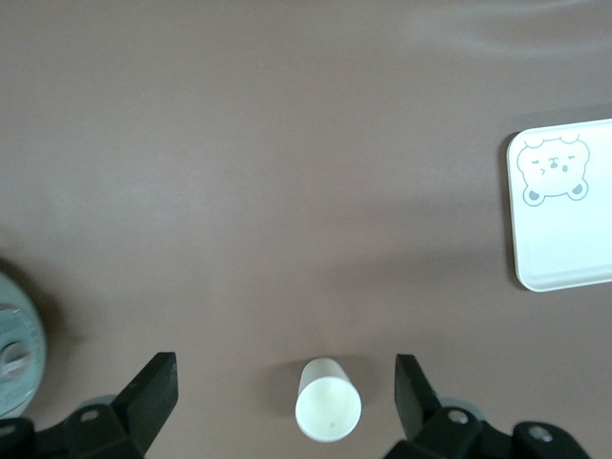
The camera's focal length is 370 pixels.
Can I get the width of the cup? In cm, please. Answer: 7.5 cm.
Depth to the cup, please. In cm, please. Answer: 43.1 cm.
